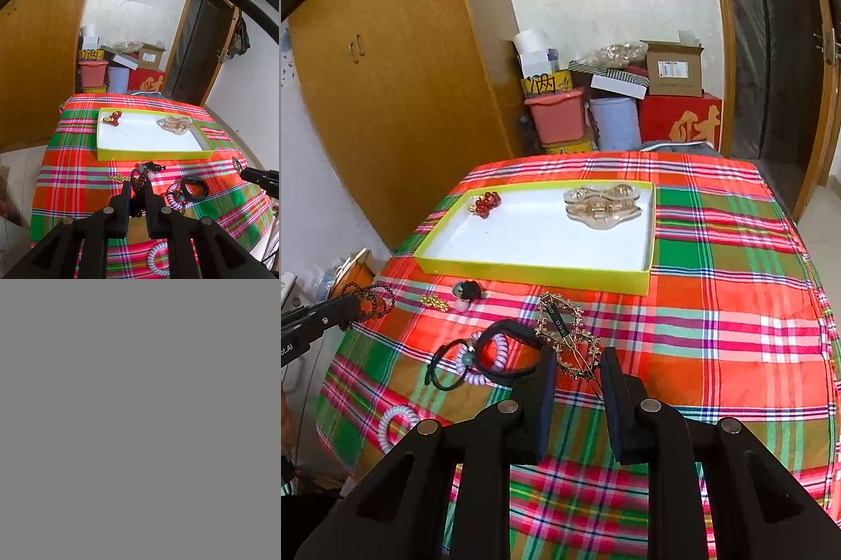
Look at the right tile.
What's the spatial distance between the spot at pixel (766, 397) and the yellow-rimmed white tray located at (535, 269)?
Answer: Approximately 0.229 m
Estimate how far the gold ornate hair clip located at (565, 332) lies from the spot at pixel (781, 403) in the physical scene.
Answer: Approximately 0.181 m
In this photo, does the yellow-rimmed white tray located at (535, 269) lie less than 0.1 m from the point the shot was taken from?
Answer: No
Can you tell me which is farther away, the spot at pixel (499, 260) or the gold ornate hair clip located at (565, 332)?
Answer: The spot at pixel (499, 260)
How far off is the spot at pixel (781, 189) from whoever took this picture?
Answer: Approximately 1.085 m
